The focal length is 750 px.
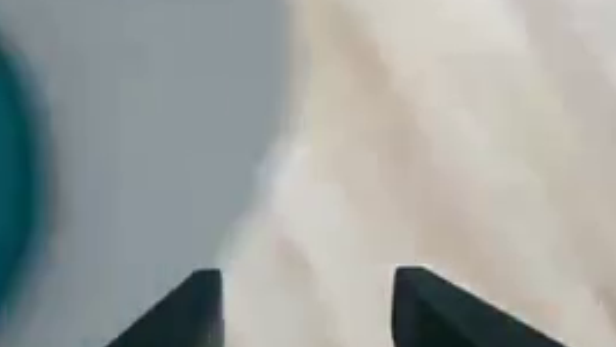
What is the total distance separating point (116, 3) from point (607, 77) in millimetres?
281

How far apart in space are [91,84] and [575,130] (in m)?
0.265

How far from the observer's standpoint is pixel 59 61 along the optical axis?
341 mm

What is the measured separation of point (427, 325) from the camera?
0.091 m

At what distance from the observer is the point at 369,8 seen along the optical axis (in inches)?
16.00

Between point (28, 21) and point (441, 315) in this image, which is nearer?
point (441, 315)

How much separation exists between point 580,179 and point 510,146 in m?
0.045

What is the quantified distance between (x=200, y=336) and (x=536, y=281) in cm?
34.9

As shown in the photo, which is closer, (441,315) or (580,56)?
(441,315)

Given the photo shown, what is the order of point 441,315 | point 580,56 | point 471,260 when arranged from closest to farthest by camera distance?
point 441,315, point 471,260, point 580,56

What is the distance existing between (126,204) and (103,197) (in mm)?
11

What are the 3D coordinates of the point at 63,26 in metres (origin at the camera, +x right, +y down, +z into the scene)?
(-0.116, -0.070, 0.346)

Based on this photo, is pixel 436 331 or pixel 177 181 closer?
pixel 436 331

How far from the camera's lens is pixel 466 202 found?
1.309 ft

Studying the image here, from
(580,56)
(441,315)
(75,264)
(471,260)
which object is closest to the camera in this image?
(441,315)

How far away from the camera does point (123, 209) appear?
336 millimetres

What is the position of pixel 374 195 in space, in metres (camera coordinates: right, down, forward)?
(0.032, 0.011, 0.381)

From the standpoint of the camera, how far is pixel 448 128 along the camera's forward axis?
1.331 feet

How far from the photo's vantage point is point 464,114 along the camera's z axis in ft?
1.348

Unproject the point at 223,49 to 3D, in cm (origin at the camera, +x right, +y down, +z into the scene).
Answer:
(-4.3, -6.2, 37.1)

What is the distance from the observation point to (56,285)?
31.8 centimetres

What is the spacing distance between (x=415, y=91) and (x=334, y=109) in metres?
0.048

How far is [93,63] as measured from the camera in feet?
1.136
